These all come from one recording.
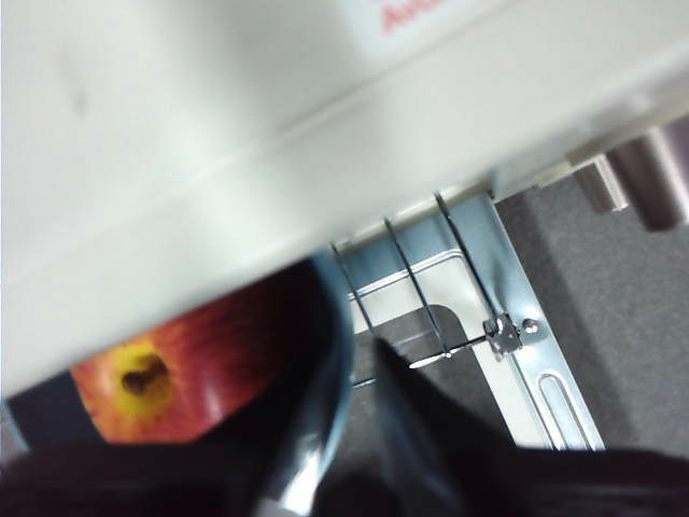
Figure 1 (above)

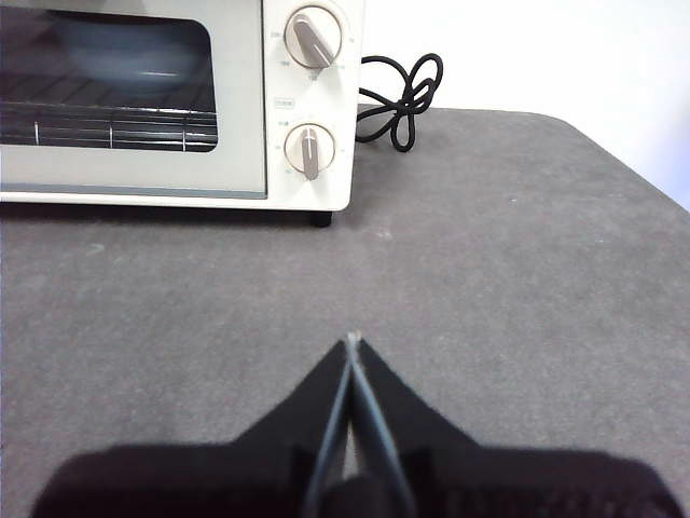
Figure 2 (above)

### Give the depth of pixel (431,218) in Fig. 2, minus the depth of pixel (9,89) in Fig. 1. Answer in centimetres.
38.6 cm.

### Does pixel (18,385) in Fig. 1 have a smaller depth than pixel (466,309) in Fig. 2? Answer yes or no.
Yes.

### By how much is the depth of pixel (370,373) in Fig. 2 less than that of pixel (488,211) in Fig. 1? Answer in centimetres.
10.2 cm.

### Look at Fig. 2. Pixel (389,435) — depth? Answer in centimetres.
Approx. 8.2 cm.

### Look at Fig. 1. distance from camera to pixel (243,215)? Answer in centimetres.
Approx. 5.3 cm.

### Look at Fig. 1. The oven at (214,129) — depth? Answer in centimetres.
Approx. 5.6 cm.

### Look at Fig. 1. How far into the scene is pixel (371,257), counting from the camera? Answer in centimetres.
Approx. 22.5 cm.

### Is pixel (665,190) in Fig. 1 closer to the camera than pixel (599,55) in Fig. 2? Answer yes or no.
Yes.

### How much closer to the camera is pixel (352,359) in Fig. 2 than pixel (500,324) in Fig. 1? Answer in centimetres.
9.7 cm.

